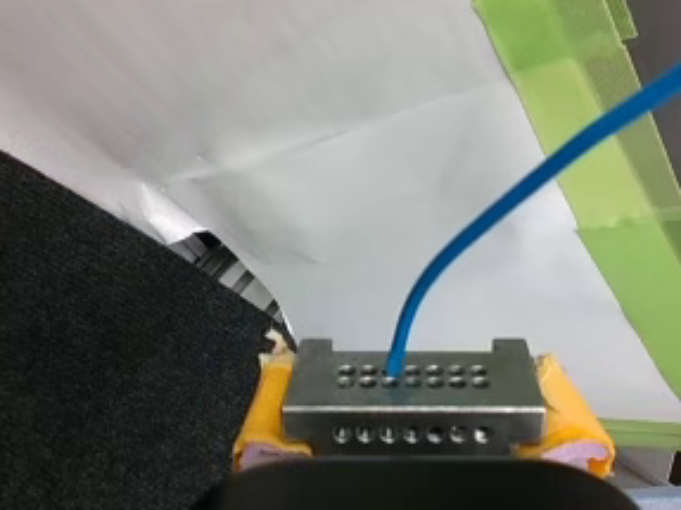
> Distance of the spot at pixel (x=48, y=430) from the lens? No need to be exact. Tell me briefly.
The spot at pixel (x=48, y=430) sits 16 inches from the camera.
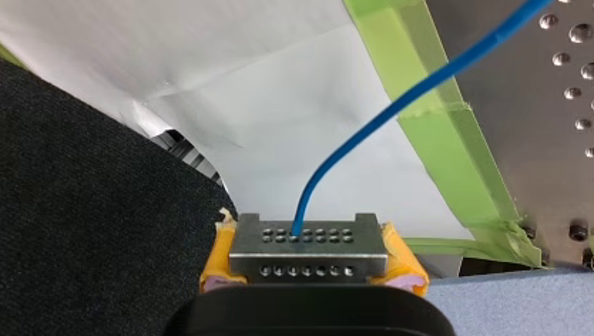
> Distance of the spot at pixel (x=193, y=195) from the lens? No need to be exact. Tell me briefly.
The spot at pixel (x=193, y=195) sits 18 inches from the camera.
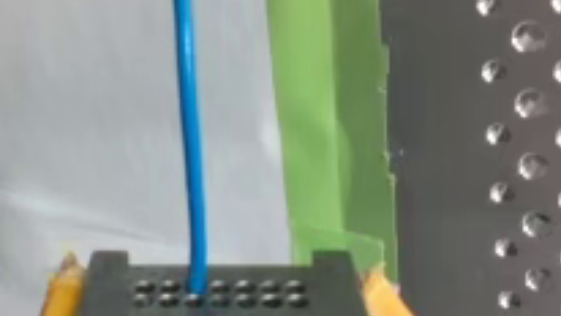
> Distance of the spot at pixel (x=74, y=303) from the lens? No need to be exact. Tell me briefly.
The spot at pixel (x=74, y=303) sits 5 inches from the camera.
